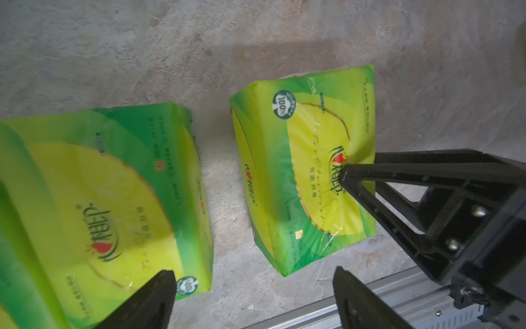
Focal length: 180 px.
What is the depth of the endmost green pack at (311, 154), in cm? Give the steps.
Actual size ≈ 12.6 cm
Opposite edges: (300, 76), (326, 255)
Size in pixels = √((326 - 300)² + (255 - 76)²) = 181 px
Depth = focal length · actual size / size in pixels = 180 · 12.6 / 181 = 12.5 cm
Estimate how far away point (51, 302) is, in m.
0.119
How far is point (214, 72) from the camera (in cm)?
16.2
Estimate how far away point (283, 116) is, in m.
0.117
